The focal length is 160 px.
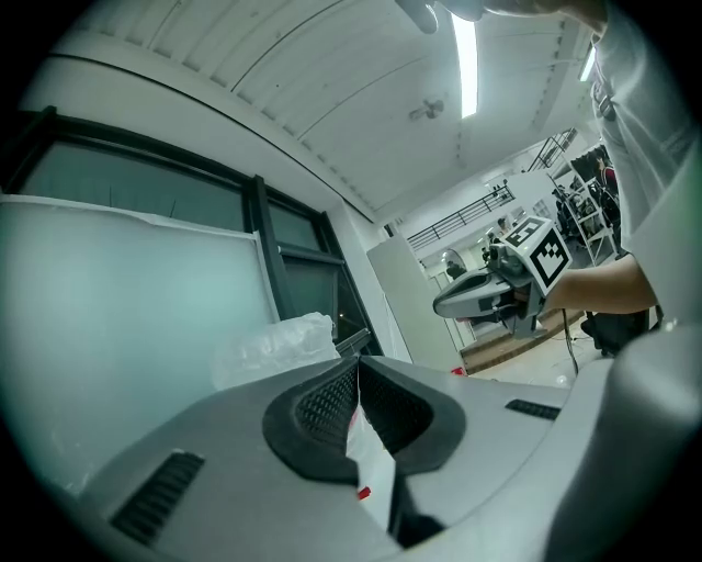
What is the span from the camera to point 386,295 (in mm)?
1578

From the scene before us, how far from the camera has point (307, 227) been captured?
5.910ft

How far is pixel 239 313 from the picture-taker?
73.7cm

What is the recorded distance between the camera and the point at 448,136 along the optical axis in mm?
1615

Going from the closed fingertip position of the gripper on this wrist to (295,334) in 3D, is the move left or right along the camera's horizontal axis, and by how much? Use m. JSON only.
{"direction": "left", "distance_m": 0.109}

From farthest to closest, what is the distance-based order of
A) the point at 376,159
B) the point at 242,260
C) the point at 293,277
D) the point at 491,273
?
the point at 376,159, the point at 293,277, the point at 242,260, the point at 491,273

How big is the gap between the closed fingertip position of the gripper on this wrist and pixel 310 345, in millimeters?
210

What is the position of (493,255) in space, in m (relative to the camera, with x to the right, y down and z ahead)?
(0.227, -0.036, 0.220)

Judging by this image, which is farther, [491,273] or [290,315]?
[290,315]

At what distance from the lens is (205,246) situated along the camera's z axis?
689 millimetres

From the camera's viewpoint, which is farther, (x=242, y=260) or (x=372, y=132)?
(x=372, y=132)

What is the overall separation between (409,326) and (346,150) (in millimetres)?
1915

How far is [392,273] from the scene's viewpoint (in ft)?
5.118

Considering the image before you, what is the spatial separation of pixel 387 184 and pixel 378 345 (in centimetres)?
221.5

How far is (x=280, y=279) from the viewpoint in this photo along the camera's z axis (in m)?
0.939

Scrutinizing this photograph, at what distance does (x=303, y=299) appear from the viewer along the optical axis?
4.215 feet

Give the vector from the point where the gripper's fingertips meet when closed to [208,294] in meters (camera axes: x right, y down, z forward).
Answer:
(-0.677, 0.028, 0.520)

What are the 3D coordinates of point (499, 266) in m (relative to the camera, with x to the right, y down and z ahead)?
(0.220, -0.017, 0.200)

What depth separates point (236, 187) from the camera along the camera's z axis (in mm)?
1054

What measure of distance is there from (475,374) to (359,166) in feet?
9.600

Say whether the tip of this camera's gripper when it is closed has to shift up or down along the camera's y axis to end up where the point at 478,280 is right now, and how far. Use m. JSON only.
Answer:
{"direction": "up", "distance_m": 0.048}

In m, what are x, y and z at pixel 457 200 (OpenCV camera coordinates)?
(4.286, -3.137, 5.725)

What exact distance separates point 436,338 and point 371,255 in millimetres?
1011

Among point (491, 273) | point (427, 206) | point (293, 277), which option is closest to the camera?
point (491, 273)

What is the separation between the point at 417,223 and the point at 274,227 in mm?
6482

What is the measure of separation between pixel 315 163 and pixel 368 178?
2.794ft

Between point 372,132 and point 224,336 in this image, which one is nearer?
point 224,336
